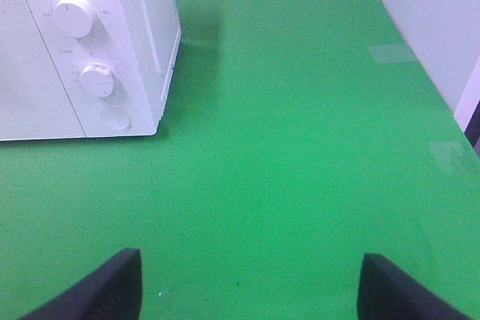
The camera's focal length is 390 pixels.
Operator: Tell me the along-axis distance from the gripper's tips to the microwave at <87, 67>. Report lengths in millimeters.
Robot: 354 millimeters
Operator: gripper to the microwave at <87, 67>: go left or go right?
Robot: left
